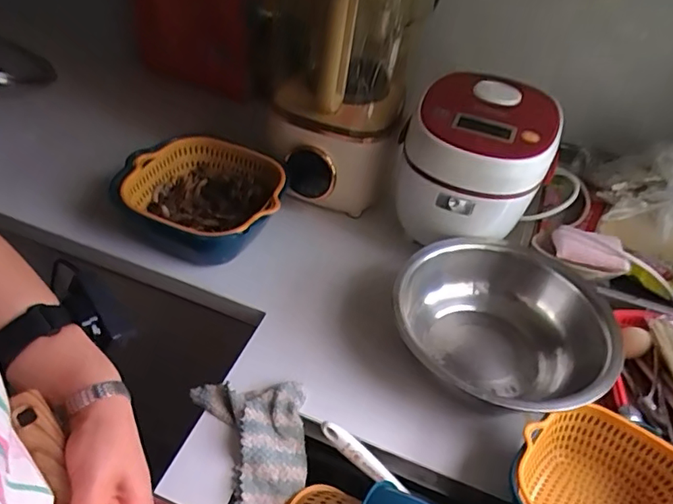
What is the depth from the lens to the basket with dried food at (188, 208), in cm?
83.9
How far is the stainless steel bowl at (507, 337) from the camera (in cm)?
71.7
